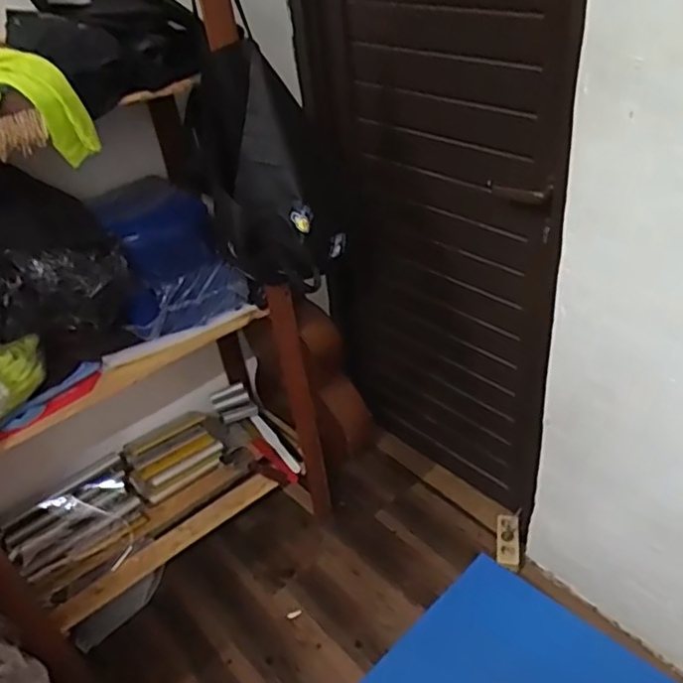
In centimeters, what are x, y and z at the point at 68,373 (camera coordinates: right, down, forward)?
(-54.9, 6.5, 131.4)

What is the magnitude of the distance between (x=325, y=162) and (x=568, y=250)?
20.88 inches

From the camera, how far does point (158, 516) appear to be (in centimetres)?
170.4

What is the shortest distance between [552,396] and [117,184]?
3.493ft

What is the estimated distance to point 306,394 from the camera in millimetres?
1653

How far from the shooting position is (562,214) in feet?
3.92

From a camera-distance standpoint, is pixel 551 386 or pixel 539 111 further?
pixel 551 386

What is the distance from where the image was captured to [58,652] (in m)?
1.48

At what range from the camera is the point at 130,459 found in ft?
5.64

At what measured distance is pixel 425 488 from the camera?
202.8cm

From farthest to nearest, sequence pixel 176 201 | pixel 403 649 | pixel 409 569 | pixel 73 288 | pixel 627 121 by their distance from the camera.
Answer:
pixel 409 569 → pixel 176 201 → pixel 73 288 → pixel 627 121 → pixel 403 649

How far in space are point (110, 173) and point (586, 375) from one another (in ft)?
3.60

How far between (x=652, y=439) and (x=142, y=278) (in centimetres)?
108.9

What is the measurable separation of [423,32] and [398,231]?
47.8 centimetres

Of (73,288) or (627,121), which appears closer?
(627,121)

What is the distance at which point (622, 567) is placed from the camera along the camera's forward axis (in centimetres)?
156.0

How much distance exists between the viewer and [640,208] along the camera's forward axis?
3.577 ft

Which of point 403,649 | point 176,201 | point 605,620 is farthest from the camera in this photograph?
point 605,620

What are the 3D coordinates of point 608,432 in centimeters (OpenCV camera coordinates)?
(58.1, 19.8, 142.1)

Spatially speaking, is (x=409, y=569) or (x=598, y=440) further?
(x=409, y=569)

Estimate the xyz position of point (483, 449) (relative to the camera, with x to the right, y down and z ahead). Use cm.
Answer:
(41.6, 31.4, 190.2)

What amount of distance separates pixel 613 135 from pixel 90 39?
33.93 inches

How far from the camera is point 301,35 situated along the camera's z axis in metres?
1.63
